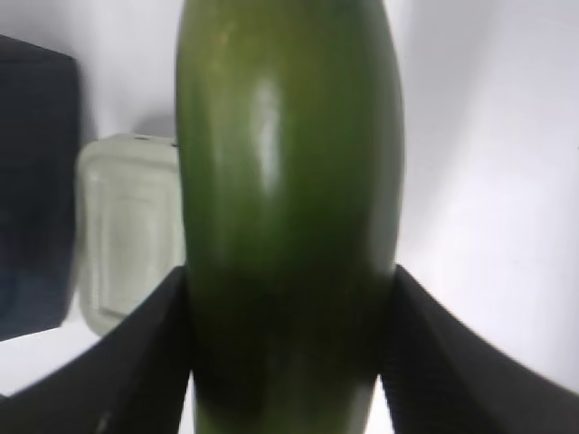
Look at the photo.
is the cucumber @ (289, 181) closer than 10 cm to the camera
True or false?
true
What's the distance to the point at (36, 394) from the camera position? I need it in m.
0.066 m
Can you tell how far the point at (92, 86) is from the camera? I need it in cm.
36.2 cm
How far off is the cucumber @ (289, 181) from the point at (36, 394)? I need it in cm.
5.0 cm
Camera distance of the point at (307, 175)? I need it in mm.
74 mm
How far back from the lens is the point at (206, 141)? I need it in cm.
7.7 cm
